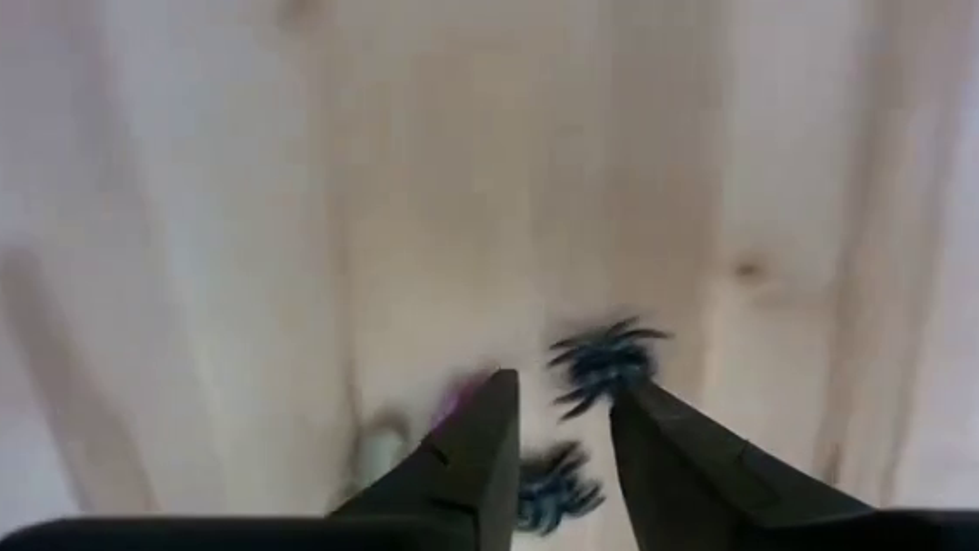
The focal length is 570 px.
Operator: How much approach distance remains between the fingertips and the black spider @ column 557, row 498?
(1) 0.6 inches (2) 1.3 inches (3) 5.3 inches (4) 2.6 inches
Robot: 2
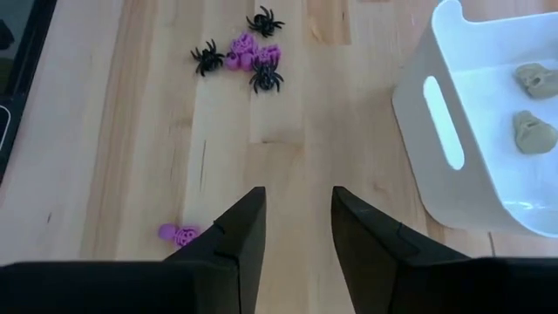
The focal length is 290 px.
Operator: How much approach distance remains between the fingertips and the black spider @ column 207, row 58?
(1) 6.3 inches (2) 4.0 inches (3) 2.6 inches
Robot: 1
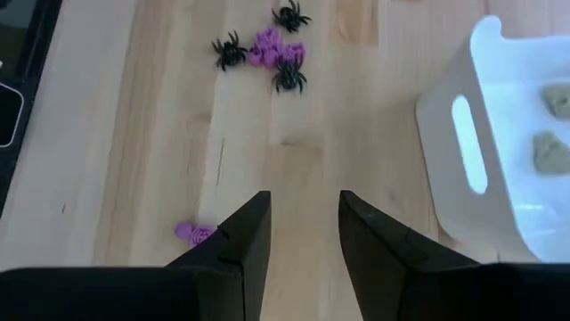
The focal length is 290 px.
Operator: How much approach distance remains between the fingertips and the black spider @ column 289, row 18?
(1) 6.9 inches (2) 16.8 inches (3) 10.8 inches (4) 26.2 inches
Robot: 1
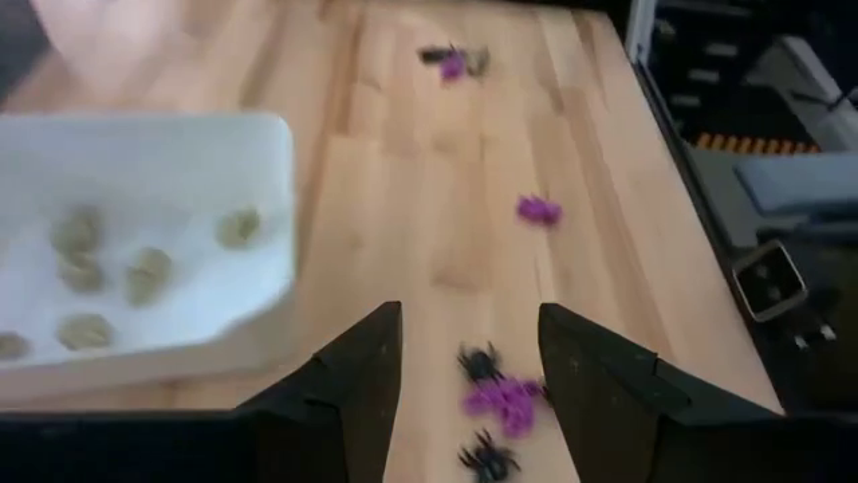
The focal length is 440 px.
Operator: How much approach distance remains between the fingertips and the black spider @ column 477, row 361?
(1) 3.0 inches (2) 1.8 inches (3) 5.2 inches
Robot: 3
